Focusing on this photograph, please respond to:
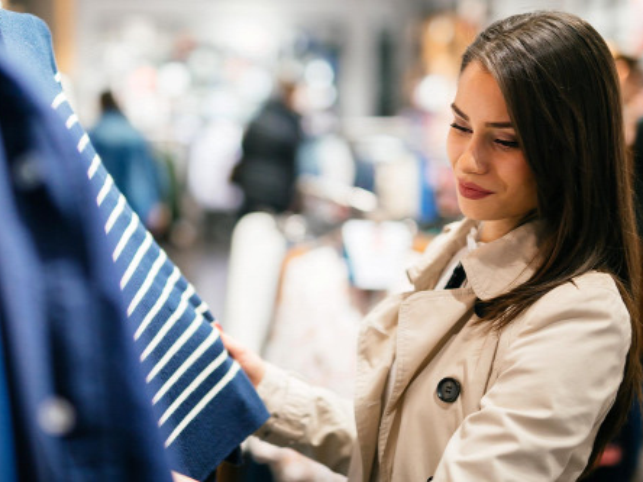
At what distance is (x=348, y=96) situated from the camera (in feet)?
32.9

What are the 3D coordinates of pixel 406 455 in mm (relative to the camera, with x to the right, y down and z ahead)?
(112, 286, 1020)

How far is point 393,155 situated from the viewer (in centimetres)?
650

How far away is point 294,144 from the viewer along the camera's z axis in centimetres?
546

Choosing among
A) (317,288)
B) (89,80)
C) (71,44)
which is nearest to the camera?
(317,288)

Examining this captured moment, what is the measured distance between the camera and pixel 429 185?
559 cm

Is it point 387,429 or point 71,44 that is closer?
point 387,429

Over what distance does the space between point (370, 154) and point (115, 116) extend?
7.75 ft

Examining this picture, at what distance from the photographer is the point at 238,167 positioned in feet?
18.0

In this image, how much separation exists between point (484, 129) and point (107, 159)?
14.0 feet

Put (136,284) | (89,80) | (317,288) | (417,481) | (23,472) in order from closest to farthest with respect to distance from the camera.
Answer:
(23,472) → (136,284) → (417,481) → (317,288) → (89,80)

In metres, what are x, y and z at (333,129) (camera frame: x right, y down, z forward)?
(0.11, -1.06, 7.21)

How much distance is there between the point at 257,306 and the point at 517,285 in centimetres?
158

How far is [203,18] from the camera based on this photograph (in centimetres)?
940

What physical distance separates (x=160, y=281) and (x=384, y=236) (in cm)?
173

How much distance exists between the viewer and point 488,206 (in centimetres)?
101

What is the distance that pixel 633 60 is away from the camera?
2.75 m

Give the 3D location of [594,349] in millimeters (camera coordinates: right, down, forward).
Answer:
(314, 125, 894)

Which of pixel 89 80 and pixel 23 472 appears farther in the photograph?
pixel 89 80

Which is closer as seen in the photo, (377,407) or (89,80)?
(377,407)

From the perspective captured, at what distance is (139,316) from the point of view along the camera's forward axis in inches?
33.1

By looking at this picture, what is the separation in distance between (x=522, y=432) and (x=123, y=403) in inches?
19.6

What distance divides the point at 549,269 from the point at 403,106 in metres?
8.10
